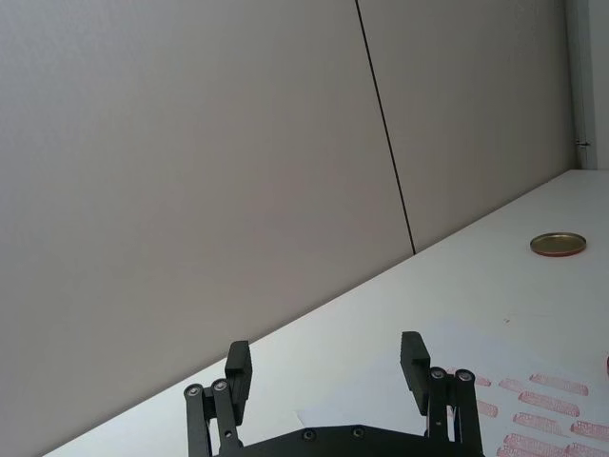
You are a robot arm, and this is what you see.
The spot at [142, 267] has a depth from the camera of 425 millimetres.
In camera coordinates, the spot at [332, 55] has a depth of 504 millimetres.
The camera depth at the spot at [9, 114] is 353 millimetres.
The camera's distance to the spot at [65, 359] comes out to 399 millimetres.
A string stretched from the spot at [288, 89] to the spot at [142, 267] would measure 281 millimetres.
